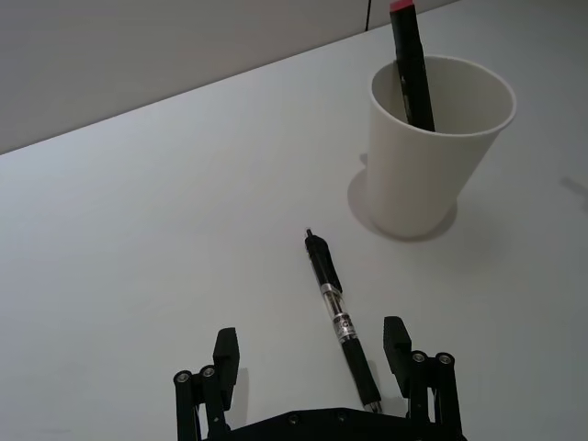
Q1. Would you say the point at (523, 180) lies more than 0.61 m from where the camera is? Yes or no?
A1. no

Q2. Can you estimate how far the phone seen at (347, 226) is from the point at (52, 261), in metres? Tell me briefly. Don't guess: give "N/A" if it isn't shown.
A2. N/A

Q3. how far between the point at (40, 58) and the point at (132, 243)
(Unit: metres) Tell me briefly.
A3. About 0.201 m.

